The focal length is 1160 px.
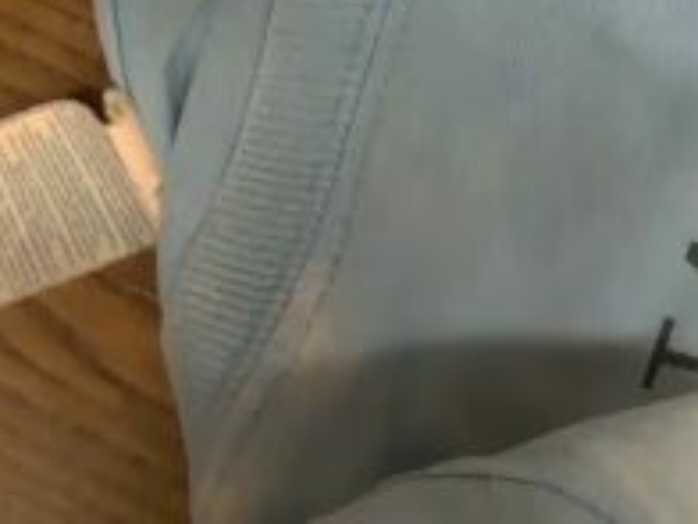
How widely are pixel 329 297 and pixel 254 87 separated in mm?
33

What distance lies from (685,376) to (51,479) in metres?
0.101

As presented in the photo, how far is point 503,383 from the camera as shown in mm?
178

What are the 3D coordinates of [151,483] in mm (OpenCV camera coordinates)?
(-32, 36, 184)

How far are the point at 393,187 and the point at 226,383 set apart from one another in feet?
0.126

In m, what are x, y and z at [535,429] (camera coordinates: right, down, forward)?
(0.028, 0.026, 0.179)

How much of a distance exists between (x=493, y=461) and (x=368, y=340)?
0.086 feet

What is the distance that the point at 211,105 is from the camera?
170 mm

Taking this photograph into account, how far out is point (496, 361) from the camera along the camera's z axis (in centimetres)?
17.8

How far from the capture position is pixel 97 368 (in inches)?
7.13

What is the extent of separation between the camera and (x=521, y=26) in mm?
173

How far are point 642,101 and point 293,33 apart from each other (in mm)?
51

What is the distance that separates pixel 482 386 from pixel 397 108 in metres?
0.044

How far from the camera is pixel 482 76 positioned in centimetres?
17.3

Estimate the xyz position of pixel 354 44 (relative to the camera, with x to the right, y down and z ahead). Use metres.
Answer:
(0.000, -0.031, 0.171)

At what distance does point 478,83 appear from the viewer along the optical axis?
173 millimetres

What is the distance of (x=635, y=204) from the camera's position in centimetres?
17.6

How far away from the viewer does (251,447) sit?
0.576ft
